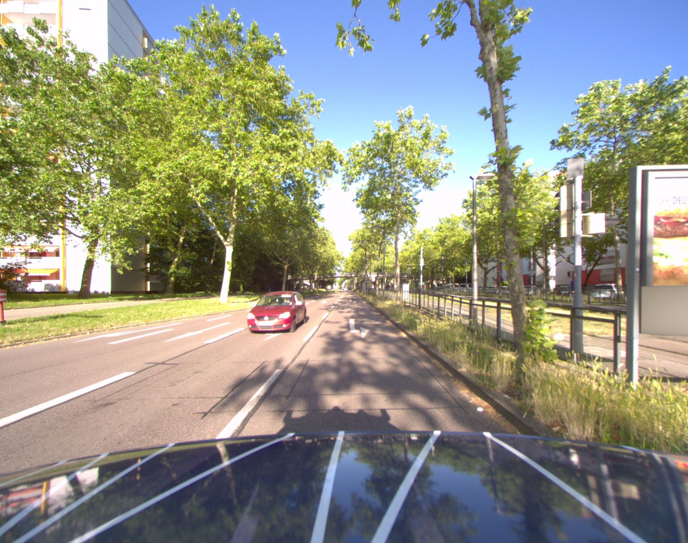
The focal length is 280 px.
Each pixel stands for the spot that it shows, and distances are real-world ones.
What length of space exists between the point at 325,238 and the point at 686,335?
36.6 metres

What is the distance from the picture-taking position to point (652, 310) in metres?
3.17

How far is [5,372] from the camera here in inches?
238

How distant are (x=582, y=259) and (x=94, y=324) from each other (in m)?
16.2

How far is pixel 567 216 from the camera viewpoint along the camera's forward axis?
585cm

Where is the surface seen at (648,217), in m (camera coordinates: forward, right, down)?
(3.25, 3.39, -0.60)

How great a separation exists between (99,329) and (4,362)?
4.42m

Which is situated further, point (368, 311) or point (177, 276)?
point (177, 276)

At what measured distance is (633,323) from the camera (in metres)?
3.25

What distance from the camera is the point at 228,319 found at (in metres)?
15.4

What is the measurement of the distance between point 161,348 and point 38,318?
26.1 ft

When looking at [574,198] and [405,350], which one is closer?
[574,198]

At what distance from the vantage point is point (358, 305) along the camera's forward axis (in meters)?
24.0

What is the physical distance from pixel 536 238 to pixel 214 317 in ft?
55.1

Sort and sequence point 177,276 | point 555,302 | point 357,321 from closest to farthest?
point 357,321 < point 555,302 < point 177,276

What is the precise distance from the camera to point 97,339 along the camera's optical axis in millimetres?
10036

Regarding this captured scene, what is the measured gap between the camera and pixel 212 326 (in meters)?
12.9

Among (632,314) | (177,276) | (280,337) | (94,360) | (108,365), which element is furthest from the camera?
(177,276)

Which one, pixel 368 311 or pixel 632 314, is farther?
pixel 368 311

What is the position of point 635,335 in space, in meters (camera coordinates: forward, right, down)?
(3.26, 3.35, 0.75)

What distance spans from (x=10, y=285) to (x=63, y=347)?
15.3 m

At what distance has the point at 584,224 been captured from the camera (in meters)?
5.64

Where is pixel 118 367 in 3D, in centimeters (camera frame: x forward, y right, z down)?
(633, -522, 223)
